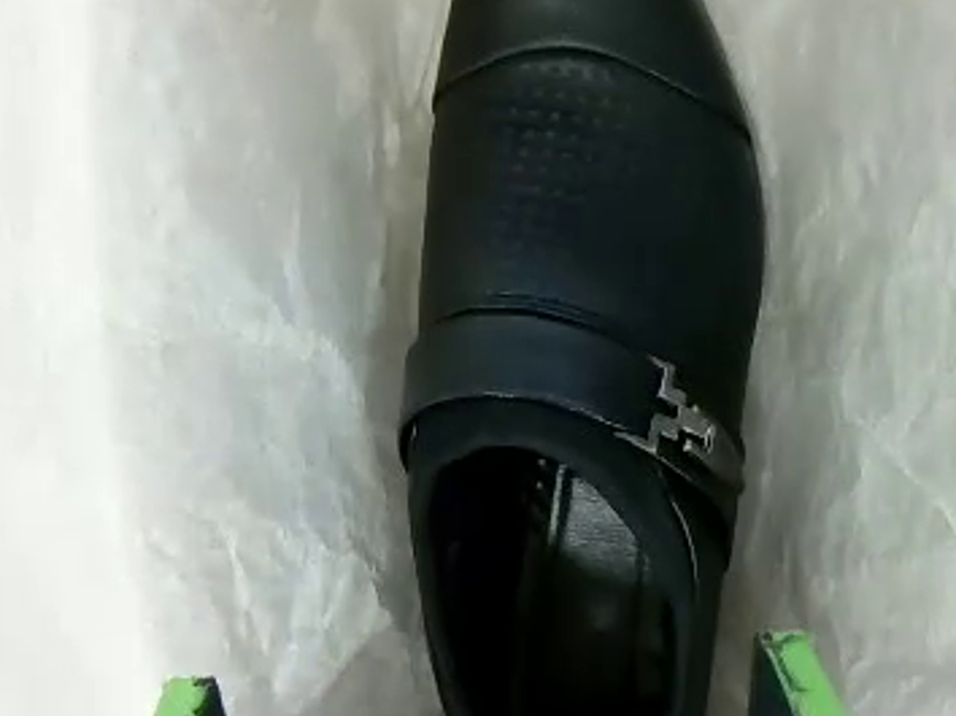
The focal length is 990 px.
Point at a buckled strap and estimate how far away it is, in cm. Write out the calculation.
Position in the image: (484, 355)
Opposite edges: (407, 378), (712, 417)
Apparent size = sqrt((712 - 407)**2 + (417 - 378)**2) = 307 px
Actual size ~ 7.3 cm
Distance from the camera = focal length * actual size / apparent size = 990 * 7.3 / 307 = 23.5 cm
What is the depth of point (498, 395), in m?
0.216
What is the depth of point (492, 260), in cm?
23.6
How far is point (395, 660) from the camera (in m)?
0.272
